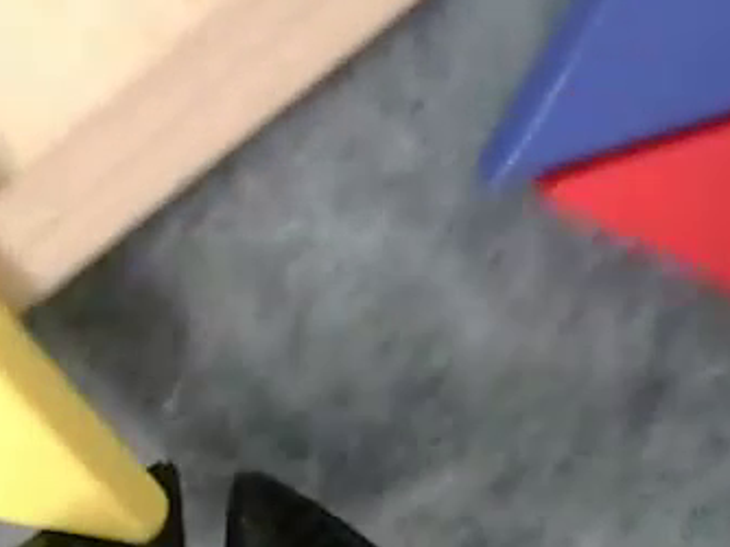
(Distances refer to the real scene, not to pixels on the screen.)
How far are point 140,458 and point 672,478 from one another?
6.9 cm

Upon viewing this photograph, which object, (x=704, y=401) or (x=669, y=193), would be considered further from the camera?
(x=704, y=401)

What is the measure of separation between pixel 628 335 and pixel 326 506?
44mm

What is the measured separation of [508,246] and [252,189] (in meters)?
0.030

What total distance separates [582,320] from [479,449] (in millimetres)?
21

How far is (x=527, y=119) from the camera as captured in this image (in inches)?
4.08

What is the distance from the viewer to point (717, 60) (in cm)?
10.2

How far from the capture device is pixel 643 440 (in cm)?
13.1

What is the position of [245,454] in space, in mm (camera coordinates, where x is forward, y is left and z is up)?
(128, 15, -24)

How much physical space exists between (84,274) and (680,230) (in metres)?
0.066

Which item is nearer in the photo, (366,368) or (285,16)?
(285,16)

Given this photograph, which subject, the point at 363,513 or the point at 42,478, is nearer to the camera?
the point at 42,478

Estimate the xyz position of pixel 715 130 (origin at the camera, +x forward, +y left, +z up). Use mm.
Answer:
(104, -34, 14)

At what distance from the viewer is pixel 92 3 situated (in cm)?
10.0

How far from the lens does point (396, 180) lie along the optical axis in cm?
11.4

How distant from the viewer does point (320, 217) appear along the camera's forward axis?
115 mm

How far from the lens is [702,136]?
103 mm

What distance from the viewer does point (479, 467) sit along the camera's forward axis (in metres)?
0.131

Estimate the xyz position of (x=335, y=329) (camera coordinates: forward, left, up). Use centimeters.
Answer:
(12.1, 0.4, -0.7)

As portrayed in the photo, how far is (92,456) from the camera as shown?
0.354 ft

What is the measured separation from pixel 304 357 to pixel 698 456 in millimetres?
52
